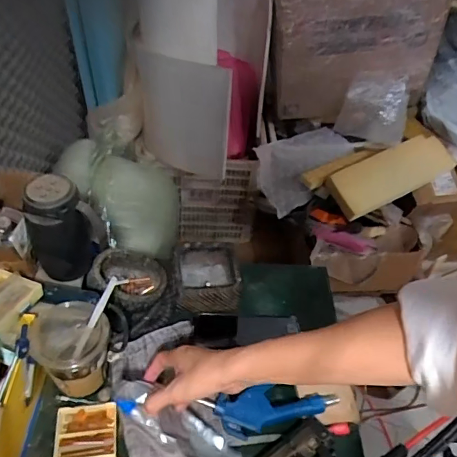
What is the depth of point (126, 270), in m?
0.67
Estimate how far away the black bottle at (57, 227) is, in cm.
59.7
